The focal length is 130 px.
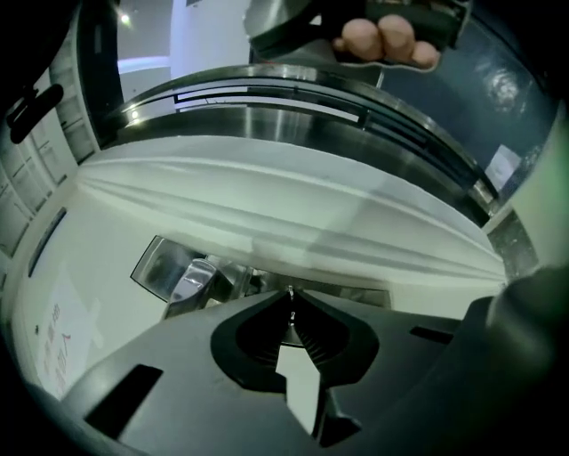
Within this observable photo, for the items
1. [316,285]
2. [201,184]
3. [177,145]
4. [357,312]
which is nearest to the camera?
[357,312]

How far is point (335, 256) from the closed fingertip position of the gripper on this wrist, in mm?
54

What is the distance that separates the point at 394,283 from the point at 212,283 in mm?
204

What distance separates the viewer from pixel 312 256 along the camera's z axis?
0.446ft

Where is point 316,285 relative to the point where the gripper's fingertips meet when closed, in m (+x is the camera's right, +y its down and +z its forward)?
(0.023, 0.009, 0.022)

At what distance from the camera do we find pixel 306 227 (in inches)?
5.74

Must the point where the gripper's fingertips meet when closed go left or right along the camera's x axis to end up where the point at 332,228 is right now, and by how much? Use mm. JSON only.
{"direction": "right", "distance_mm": 43}

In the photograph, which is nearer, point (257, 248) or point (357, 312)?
point (357, 312)

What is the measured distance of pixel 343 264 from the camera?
135 millimetres

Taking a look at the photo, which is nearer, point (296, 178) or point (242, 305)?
point (242, 305)

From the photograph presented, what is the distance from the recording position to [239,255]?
0.143 meters

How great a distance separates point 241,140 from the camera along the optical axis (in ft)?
1.020

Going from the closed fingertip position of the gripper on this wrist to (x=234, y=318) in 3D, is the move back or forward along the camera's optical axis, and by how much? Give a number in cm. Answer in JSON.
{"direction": "back", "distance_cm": 4.7}

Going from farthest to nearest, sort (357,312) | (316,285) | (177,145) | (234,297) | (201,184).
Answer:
(177,145) → (201,184) → (316,285) → (234,297) → (357,312)

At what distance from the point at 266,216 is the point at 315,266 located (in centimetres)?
7.7

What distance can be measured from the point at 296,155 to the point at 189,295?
302mm

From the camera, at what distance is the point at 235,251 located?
14.4 centimetres

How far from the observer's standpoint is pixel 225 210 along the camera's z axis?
0.146 metres

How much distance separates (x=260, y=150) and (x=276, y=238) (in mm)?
233

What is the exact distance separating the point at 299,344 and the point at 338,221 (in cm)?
13.3

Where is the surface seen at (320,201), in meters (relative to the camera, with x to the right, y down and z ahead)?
(0.041, -0.030, 0.160)

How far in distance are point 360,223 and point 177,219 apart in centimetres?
22.6

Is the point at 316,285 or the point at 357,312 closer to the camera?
the point at 357,312

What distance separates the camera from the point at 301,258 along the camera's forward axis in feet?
0.454

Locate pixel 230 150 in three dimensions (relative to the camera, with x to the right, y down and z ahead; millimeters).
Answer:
(-128, -173, 269)

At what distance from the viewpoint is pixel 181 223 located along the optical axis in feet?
0.458

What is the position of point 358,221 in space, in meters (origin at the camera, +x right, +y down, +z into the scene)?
(0.089, -0.006, 0.156)
